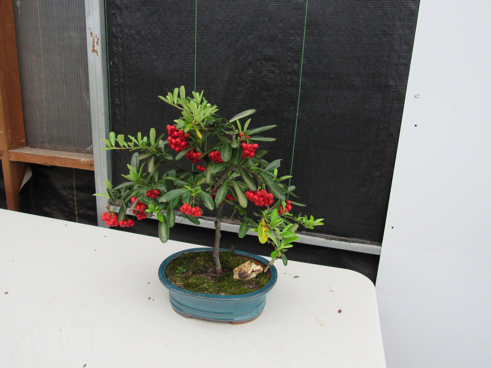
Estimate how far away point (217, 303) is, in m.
0.823
